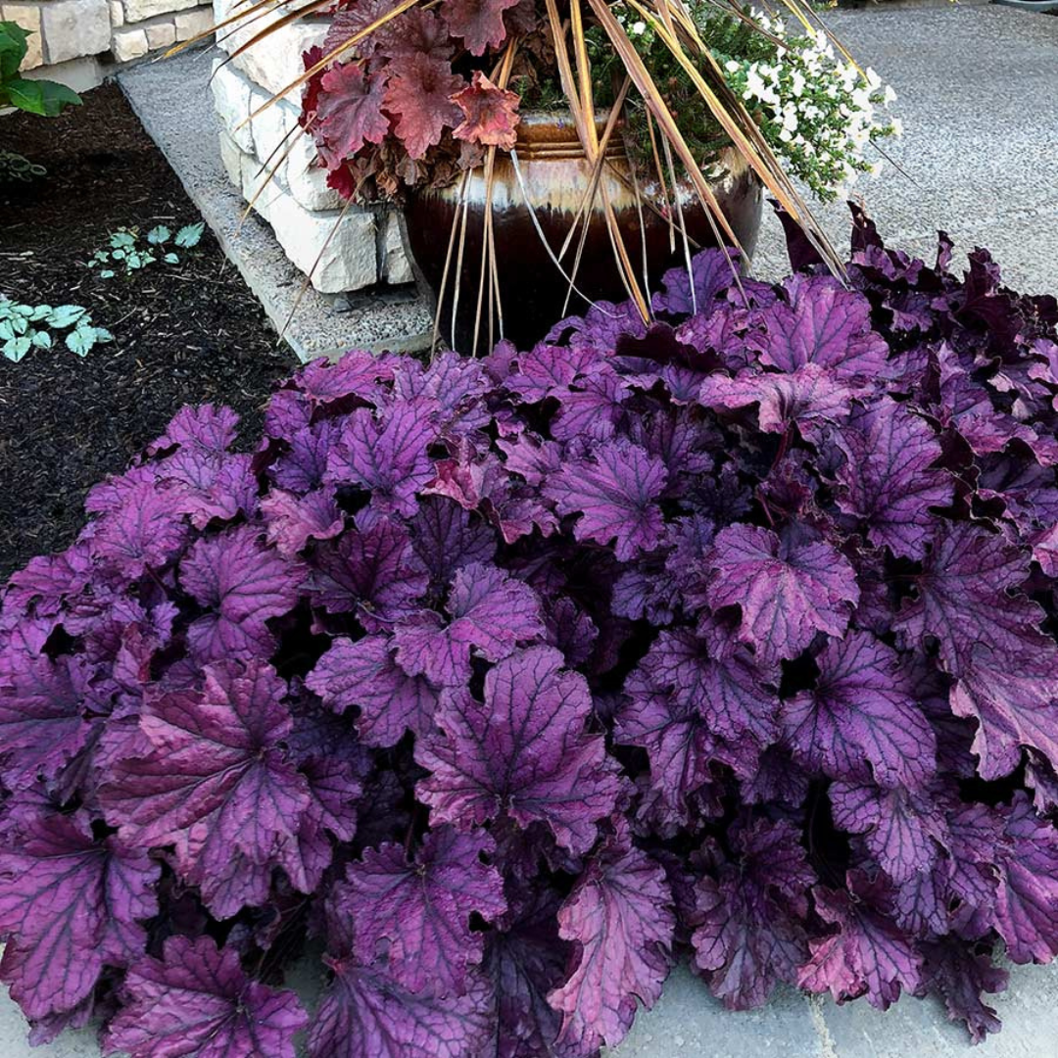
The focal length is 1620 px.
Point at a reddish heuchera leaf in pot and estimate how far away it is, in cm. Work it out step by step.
Location: (422, 101)
Edges: (421, 157), (423, 55)
Apparent size = √((423 − 421)² + (157 − 55)²) = 102 px
Real size ≈ 10.5 cm
Depth = focal length × real size ÷ apparent size = 1620 × 10.5 ÷ 102 = 166.8 cm
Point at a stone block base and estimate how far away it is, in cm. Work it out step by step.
Location: (300, 193)
Edges: (213, 74), (373, 283)
Apparent size = √((373 − 213)² + (283 − 74)²) = 263 px
Real size ≈ 32.8 cm
Depth = focal length × real size ÷ apparent size = 1620 × 32.8 ÷ 263 = 202.0 cm
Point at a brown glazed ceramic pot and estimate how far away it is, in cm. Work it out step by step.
Location: (556, 214)
Edges: (413, 262), (759, 185)
Apparent size = √((759 − 413)² + (262 − 185)²) = 354 px
Real size ≈ 38.3 cm
Depth = focal length × real size ÷ apparent size = 1620 × 38.3 ÷ 354 = 175.3 cm
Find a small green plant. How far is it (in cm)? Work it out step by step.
Location: (142, 253)
Edges: (88, 264), (204, 229)
Apparent size = √((204 − 88)² + (264 − 229)²) = 121 px
Real size ≈ 16.7 cm
Depth = focal length × real size ÷ apparent size = 1620 × 16.7 ÷ 121 = 223.6 cm
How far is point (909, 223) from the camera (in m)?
2.429
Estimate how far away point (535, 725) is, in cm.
127.6
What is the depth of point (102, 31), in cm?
285.1
